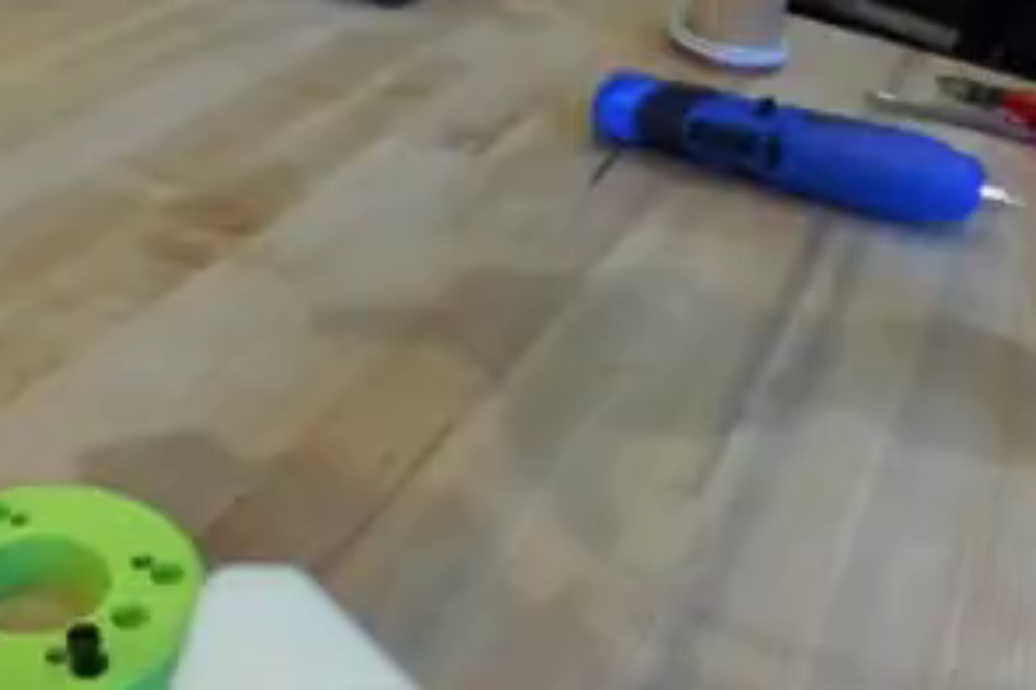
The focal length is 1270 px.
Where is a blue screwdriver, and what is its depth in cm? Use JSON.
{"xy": [848, 162], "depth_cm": 64.4}
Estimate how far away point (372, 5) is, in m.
0.81
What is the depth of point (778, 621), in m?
0.41
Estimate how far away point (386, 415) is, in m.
0.47
